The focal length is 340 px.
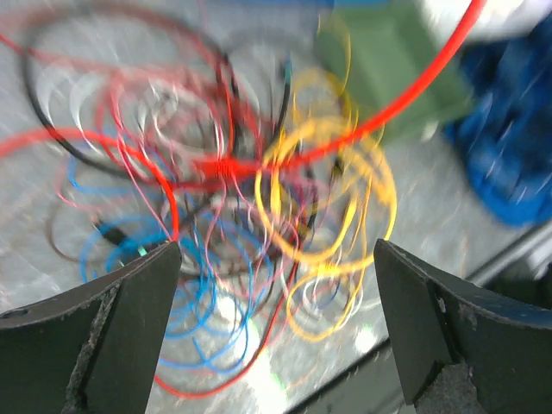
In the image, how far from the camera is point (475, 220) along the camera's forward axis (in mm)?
532

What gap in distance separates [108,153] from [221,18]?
0.780 ft

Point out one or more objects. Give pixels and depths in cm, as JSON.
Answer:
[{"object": "green tray", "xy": [387, 78], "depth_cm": 53.5}]

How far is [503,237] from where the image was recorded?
0.55 metres

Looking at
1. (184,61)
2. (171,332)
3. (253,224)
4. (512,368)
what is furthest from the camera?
(184,61)

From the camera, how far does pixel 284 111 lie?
412mm

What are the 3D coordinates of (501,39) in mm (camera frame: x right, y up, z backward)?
(379, 290, -574)

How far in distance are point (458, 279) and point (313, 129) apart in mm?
359

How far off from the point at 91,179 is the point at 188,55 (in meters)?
0.19

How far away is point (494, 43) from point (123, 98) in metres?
0.63

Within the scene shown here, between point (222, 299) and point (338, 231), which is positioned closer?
point (222, 299)

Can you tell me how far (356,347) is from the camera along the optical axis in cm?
38.5

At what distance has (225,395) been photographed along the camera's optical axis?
0.32 m

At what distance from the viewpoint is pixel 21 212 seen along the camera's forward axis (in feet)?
0.94

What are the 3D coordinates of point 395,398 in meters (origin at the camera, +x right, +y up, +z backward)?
(0.132, -0.219, -0.385)

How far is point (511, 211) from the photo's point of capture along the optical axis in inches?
22.14

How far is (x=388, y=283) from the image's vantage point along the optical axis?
5.13 inches

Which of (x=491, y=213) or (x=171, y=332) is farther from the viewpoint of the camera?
(x=491, y=213)
